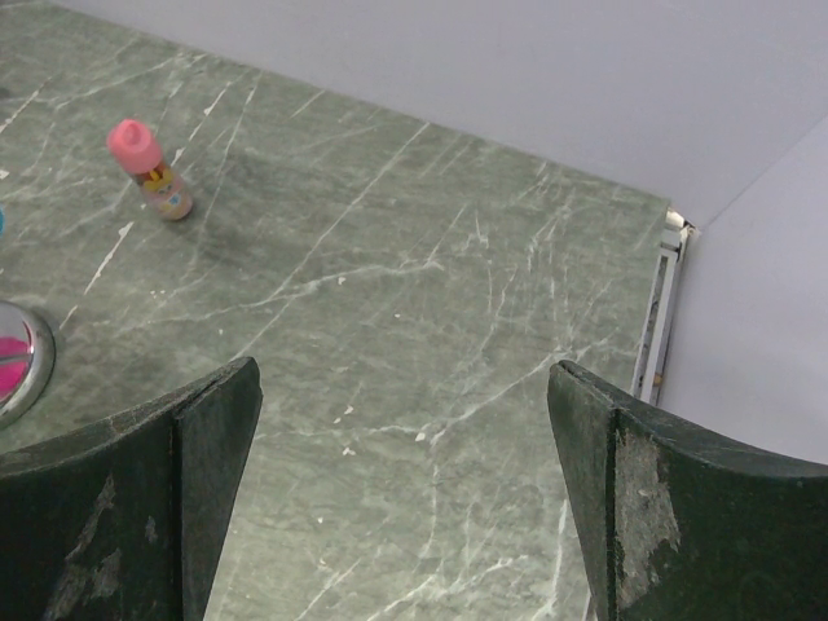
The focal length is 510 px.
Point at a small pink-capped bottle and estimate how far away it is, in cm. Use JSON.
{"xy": [133, 145], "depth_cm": 48.5}
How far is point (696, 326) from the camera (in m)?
0.55
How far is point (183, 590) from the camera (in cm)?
9.8
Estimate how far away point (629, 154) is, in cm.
59.7
